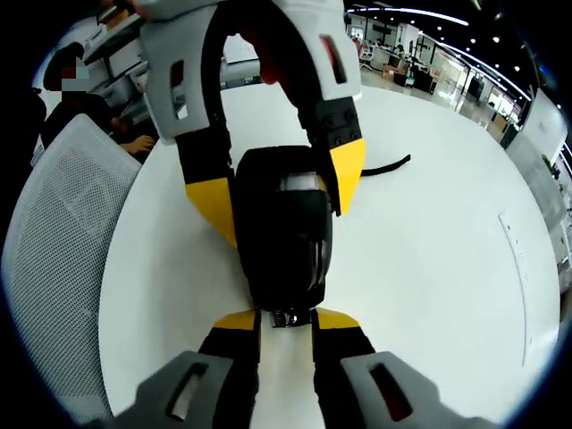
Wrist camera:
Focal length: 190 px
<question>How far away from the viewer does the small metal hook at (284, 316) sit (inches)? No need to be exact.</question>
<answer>Approximately 4 in</answer>
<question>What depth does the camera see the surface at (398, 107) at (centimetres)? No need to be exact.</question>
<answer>Approximately 32 cm</answer>
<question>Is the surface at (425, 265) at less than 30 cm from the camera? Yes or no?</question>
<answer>Yes</answer>
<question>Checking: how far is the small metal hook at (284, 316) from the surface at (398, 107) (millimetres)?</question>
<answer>Approximately 460 mm</answer>
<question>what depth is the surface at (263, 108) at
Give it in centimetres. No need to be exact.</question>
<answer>Approximately 29 cm</answer>
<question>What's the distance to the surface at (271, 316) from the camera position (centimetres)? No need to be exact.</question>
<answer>Approximately 12 cm</answer>
